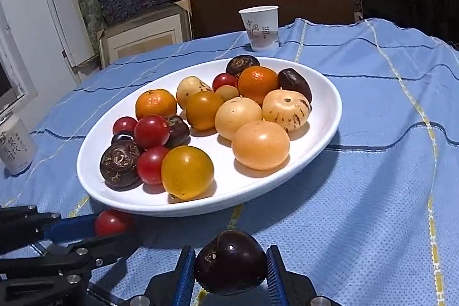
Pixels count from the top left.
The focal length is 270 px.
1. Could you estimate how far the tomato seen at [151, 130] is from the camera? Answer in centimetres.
20.3
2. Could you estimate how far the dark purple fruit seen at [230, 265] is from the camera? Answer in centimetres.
10.8
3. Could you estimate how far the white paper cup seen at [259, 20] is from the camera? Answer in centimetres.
40.2
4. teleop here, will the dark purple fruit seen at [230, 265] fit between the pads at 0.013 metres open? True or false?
False.
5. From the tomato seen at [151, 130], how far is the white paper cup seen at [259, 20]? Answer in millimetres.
339
